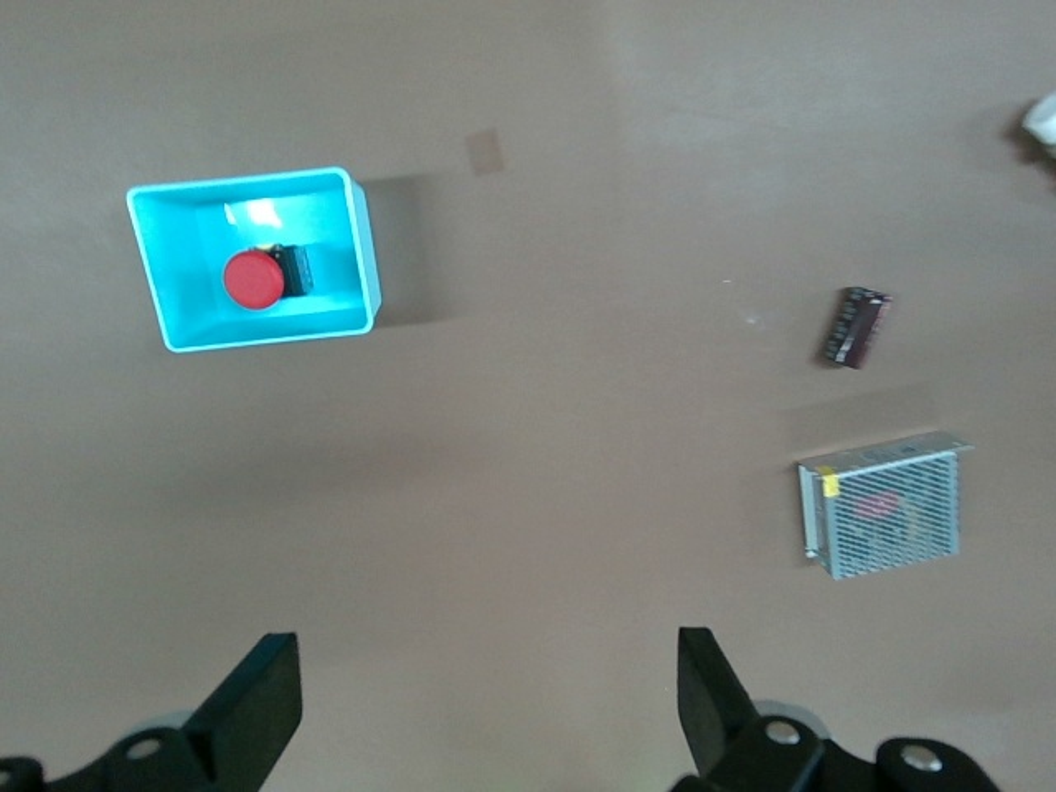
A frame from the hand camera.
**Let's figure out how wide the red button at 254,281 is. Report lengths in centimeters. Answer in JSON.**
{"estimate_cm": 3.7}

**At what distance from the camera does the red button at 254,281 appear? Report lengths in centimeters. Answer in JSON.**
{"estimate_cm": 41.7}

